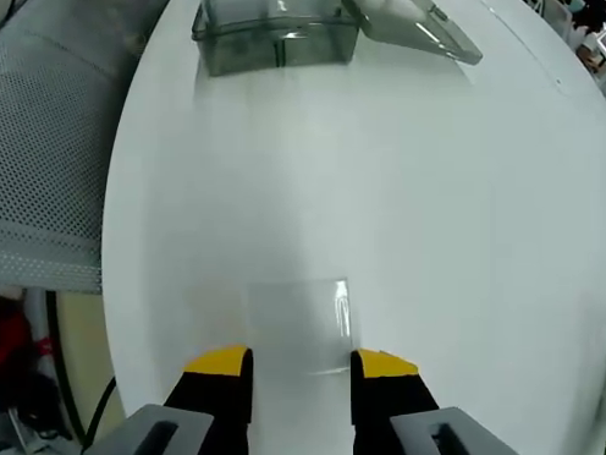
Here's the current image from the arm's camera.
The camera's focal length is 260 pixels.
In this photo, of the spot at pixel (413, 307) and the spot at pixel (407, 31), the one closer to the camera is the spot at pixel (413, 307).
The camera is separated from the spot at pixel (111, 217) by fourteen centimetres.
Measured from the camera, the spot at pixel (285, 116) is sixteen centimetres away.
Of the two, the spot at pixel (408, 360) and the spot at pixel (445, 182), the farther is the spot at pixel (445, 182).
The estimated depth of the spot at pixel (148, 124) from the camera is sixteen centimetres.
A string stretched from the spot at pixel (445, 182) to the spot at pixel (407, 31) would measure thirteen centimetres.
